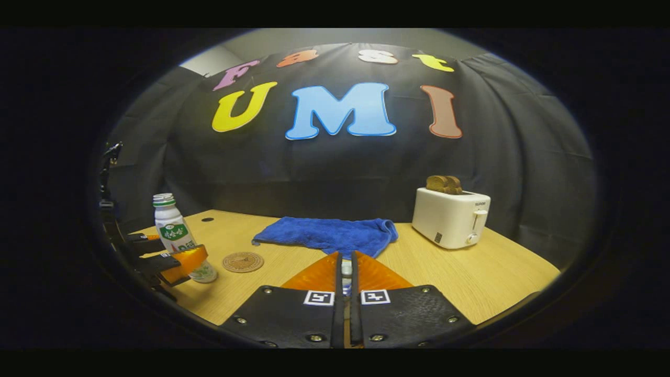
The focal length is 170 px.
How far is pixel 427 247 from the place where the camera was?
0.36m

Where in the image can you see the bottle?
[176, 236]

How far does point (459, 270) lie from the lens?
0.23 m

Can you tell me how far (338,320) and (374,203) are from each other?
0.54 metres

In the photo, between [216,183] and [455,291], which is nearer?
[455,291]

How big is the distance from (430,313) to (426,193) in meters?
0.44

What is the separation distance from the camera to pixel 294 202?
63.9 centimetres

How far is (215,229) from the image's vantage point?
513 millimetres

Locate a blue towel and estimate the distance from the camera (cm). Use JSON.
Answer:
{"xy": [327, 236], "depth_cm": 45.1}

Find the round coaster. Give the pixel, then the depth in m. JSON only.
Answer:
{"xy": [243, 262], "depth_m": 0.320}

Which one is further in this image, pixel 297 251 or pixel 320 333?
pixel 297 251

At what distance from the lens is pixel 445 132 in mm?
439

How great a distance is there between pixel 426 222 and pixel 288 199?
1.597ft

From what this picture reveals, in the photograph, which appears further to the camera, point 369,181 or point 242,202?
point 242,202

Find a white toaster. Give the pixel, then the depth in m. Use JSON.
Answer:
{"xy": [451, 218], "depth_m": 0.297}

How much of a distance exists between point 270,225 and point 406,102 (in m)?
0.66

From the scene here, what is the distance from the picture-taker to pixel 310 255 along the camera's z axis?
1.220ft

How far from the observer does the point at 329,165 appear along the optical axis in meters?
0.56

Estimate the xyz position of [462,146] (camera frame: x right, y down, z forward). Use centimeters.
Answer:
(46.3, -23.2, 43.6)

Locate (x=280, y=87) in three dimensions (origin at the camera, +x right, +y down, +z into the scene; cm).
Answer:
(-20.2, -54.3, 52.3)

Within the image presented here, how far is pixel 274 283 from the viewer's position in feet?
0.84

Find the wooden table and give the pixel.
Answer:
(497, 277)
